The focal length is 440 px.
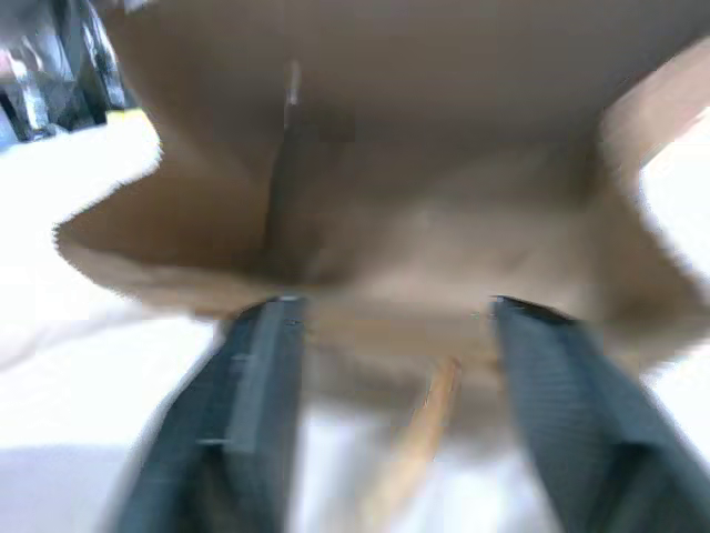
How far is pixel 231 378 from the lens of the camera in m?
0.065

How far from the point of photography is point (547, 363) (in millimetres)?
72

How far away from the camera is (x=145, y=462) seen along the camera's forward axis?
58mm

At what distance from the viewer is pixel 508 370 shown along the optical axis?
0.293 ft

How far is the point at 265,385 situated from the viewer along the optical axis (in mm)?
64

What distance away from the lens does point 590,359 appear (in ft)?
0.226

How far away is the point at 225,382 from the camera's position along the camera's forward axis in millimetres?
65

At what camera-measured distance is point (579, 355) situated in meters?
0.069

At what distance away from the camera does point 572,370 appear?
6.6 centimetres
